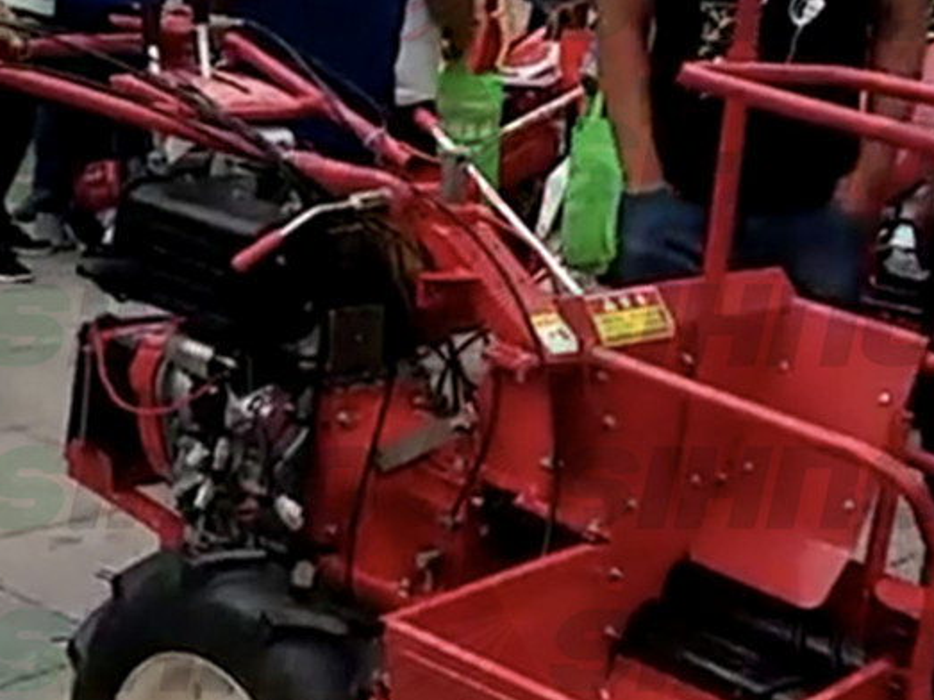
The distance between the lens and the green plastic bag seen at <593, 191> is 4.14 meters.
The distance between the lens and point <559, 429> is 3.94 meters.
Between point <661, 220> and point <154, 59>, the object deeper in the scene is point <661, 220>.
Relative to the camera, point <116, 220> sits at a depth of 3.87 meters.
